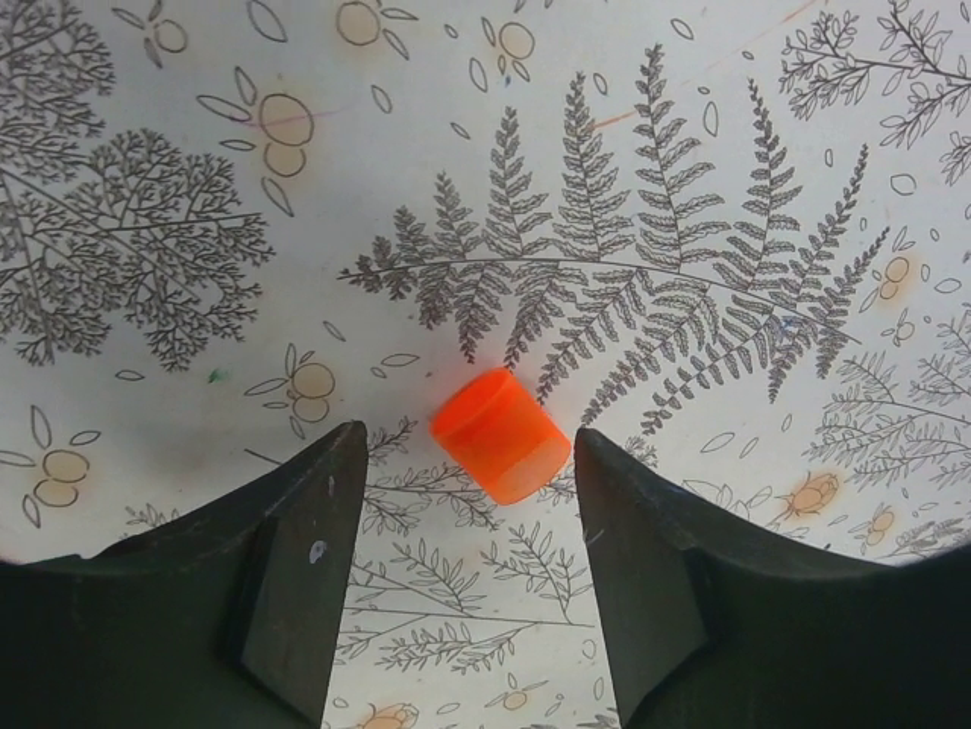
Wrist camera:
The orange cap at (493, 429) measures 3.5 cm across.
